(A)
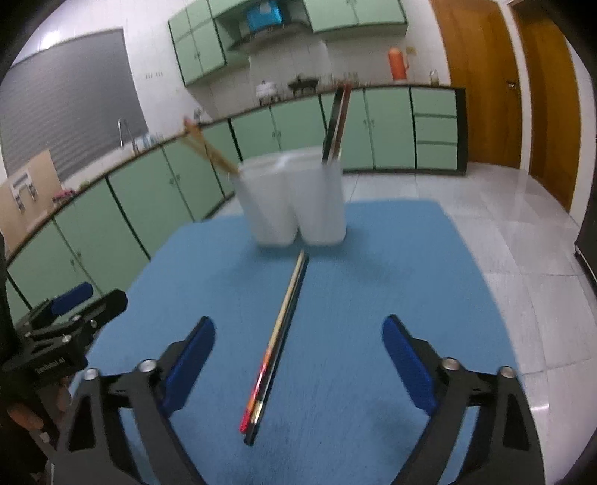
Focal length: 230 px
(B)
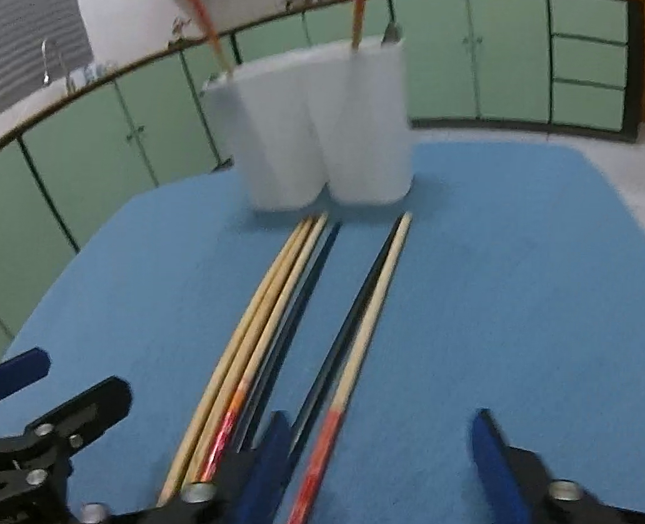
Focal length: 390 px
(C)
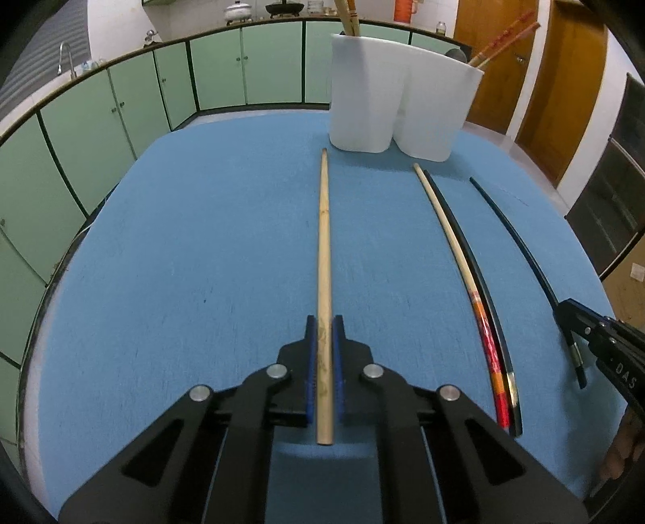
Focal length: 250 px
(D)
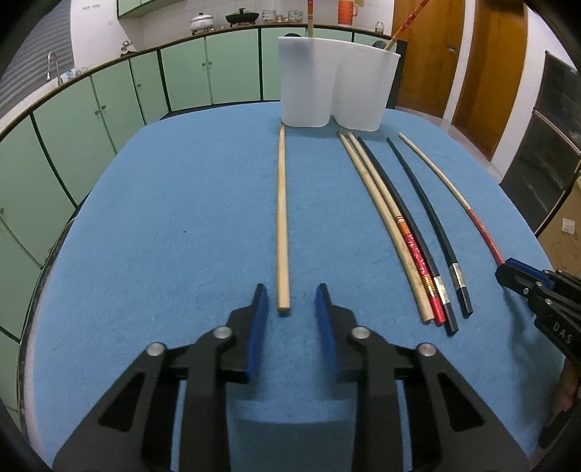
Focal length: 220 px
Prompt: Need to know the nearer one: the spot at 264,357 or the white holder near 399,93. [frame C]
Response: the spot at 264,357

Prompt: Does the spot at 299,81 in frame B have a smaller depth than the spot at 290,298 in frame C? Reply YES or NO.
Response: NO

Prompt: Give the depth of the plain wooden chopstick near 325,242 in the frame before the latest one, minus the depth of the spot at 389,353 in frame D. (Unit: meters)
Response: 0.091 meters

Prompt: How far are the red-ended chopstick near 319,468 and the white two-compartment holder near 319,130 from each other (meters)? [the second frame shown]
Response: 0.223 meters

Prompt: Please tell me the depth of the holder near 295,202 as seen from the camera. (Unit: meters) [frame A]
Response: 0.298 meters

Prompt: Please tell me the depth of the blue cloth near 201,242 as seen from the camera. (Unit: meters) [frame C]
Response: 0.159 meters

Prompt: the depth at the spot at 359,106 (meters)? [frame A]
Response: 1.492 meters

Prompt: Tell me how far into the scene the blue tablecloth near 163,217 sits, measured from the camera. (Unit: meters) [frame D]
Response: 0.164 meters

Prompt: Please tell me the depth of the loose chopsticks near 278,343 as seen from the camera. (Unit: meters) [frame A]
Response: 0.210 meters

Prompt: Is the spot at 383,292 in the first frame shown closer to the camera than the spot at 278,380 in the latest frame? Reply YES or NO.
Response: NO

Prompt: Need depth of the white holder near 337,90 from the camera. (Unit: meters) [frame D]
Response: 0.232 meters

